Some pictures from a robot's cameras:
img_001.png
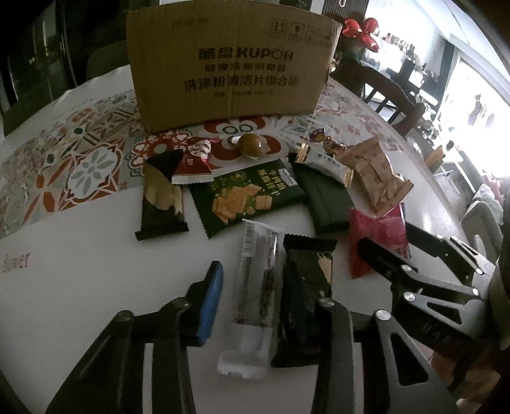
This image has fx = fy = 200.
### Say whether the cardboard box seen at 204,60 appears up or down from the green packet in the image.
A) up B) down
A

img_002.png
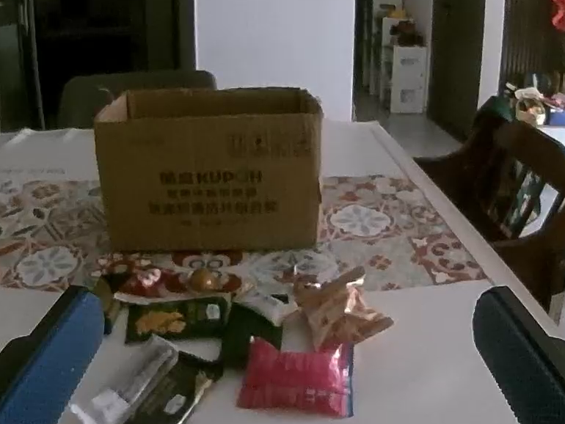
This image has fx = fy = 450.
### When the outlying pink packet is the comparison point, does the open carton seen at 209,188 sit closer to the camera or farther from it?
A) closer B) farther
B

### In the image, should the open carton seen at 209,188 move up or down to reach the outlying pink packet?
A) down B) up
A

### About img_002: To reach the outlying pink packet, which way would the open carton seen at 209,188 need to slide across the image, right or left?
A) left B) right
B

